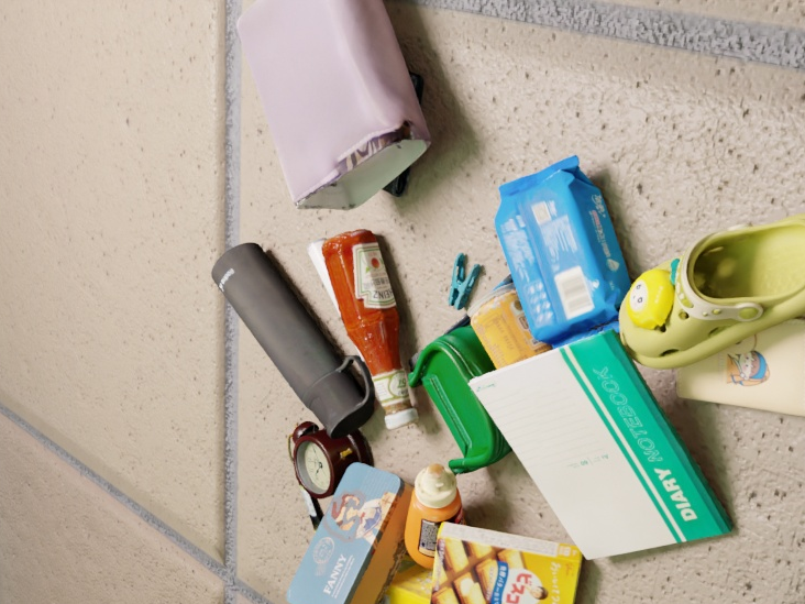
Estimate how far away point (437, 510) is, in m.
0.980
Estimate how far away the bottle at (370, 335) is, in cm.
103.9
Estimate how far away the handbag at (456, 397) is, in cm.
97.3
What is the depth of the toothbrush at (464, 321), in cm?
99.0
